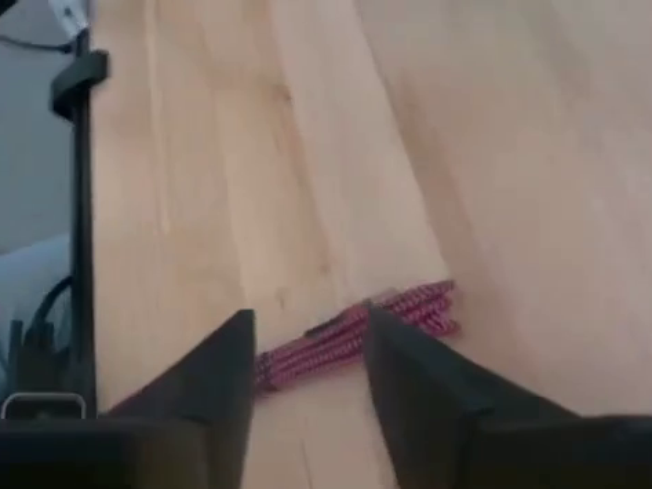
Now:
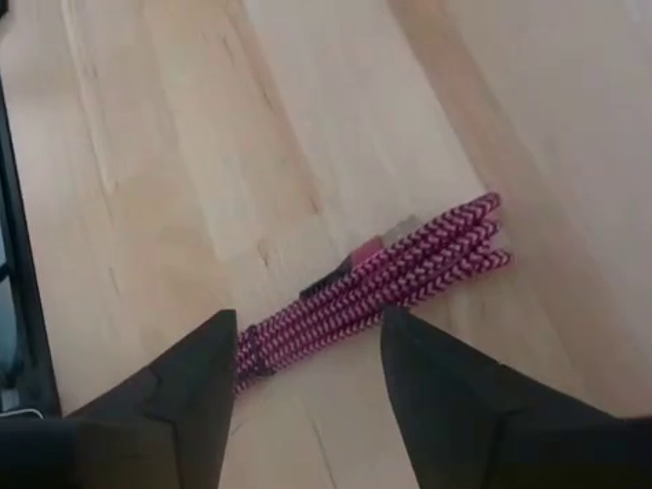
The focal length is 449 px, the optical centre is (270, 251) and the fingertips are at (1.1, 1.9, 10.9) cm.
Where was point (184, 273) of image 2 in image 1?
[215, 304]
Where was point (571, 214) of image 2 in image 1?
[505, 304]
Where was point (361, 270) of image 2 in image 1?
[352, 320]
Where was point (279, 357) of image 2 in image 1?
[282, 378]
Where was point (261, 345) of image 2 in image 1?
[270, 367]
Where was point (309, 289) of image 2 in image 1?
[312, 330]
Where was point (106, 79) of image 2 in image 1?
[177, 144]
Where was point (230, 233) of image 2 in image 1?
[258, 279]
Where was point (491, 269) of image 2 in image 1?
[441, 333]
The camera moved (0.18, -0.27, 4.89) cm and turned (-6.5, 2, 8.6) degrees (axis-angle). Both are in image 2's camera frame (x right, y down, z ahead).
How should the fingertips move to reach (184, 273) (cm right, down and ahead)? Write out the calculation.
Same point in image 1: (215, 304)
Lens distortion: small, but the parallax is too slight for a reliable depth
Depth: about 17.5 cm
Right of the camera = (x - centre x) * depth / focal length = (184 - 270) * 17.5 / 449 = -3.4 cm
Down from the camera = (y - centre y) * depth / focal length = (273 - 251) * 17.5 / 449 = 0.9 cm
From the fingertips = (right, down, depth) - fingertips = (-3.4, 0.9, 17.5) - (1.1, 1.9, 10.9) = (-4.5, -1.0, 6.6) cm
Between the fingers? no
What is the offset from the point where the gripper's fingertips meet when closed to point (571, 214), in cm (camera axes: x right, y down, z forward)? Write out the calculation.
Same point in image 1: (505, 304)
Lens distortion: small
With the camera's turn undone = (505, 304) rotated by (6.5, -2, -8.6) degrees = (486, 219)
Parallax in x = 486 - 571 = -85 px
Pixels from centre = 486 - 270 = 216 px
Depth = (focal length * move right - pixels from centre * move ahead) / parallax = (449 * 0.18 - 216 * 4.89) / (-85) = (80.82 - 1056.24) / (-85) = -975.42 / (-85) = 11.5 cm
Right of the camera = (x - centre x) * depth / focal length = (571 - 270) * 11.5 / 449 = 7.7 cm
Down from the camera = (y - centre y) * depth / focal length = (214 - 251) * 11.5 / 449 = -0.9 cm
From the fingertips = (right, down, depth) - fingertips = (7.7, -0.9, 11.5) - (1.1, 1.9, 10.9) = (6.6, -2.8, 0.6) cm
Between the fingers? no
